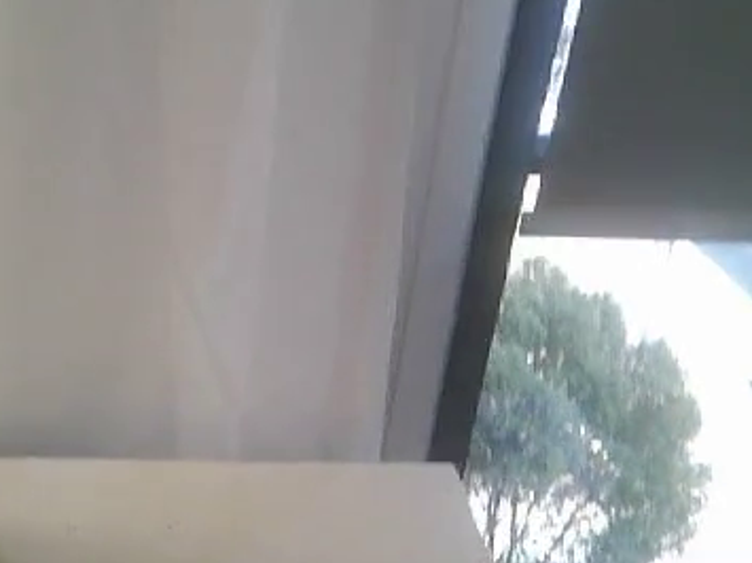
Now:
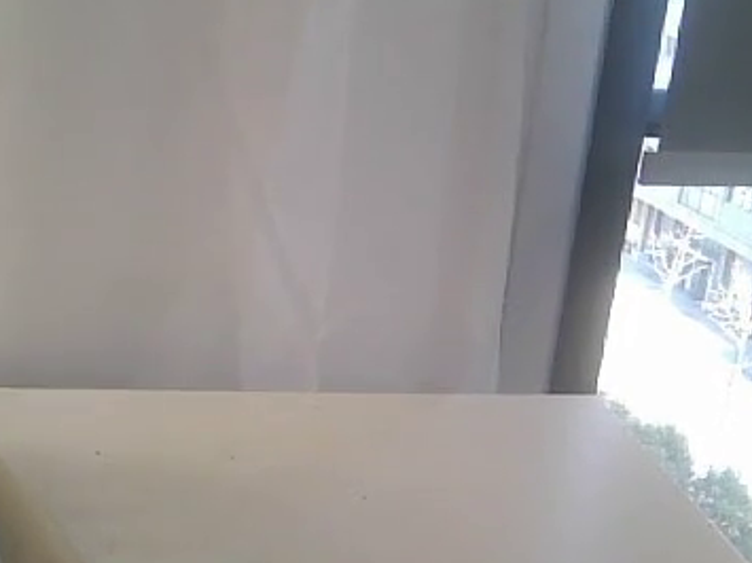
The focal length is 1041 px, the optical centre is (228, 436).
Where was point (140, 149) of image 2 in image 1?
[99, 274]
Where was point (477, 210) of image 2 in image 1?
[368, 315]
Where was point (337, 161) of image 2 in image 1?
[257, 282]
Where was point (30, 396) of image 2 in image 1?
[13, 465]
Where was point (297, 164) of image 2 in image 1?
[225, 284]
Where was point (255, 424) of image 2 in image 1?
[191, 492]
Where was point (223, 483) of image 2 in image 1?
[165, 558]
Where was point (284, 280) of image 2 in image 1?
[215, 366]
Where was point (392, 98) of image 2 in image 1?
[301, 236]
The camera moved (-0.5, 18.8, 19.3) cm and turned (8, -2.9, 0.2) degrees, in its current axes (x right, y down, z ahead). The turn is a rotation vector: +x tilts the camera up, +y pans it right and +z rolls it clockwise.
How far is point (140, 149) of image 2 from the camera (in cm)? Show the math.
In image 1: (99, 274)
Lens distortion: small
With the camera's turn undone = (99, 274) rotated by (-8, 2.9, -0.2) degrees = (153, 421)
Shift in y = 421 - 149 = 272 px
Pixels from centre = 421 - 436 = -15 px
Depth = (focal length * move down - pixels from centre * move ahead) / shift = (1041 * 18.8 - (-15) * 19.3) / 272 = (19570.8 - (-289.5)) / 272 = 19860.3 / 272 = 73.0 cm
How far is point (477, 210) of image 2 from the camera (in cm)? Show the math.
In image 1: (368, 315)
Lens distortion: small
With the camera's turn undone = (368, 315) rotated by (-8, 2.9, -0.2) degrees = (421, 460)
Shift in y = 460 - 210 = 250 px
Pixels from centre = 460 - 436 = 24 px
Depth = (focal length * move down - pixels from centre * move ahead) / shift = (1041 * 18.8 - 24 * 19.3) / 250 = (19570.8 - 463.2) / 250 = 19107.6 / 250 = 76.4 cm
